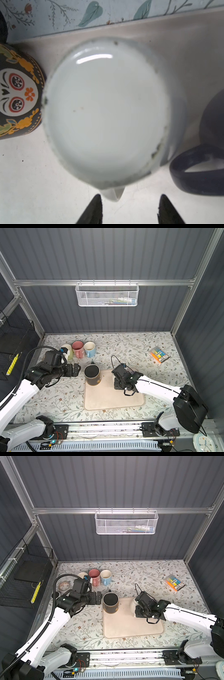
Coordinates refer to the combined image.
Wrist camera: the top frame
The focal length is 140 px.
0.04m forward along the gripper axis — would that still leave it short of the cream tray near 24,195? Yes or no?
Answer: yes
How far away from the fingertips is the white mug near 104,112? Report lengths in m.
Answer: roughly 0.067m
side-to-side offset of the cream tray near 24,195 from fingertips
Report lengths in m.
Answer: From here, 0.144m to the left.
